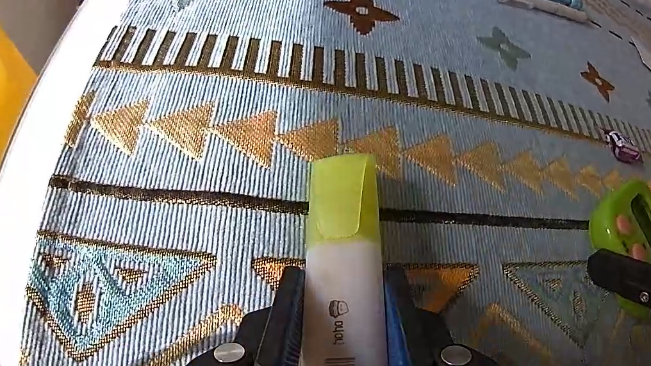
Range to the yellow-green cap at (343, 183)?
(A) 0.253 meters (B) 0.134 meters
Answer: B
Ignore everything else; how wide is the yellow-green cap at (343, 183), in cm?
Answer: 2.3 centimeters
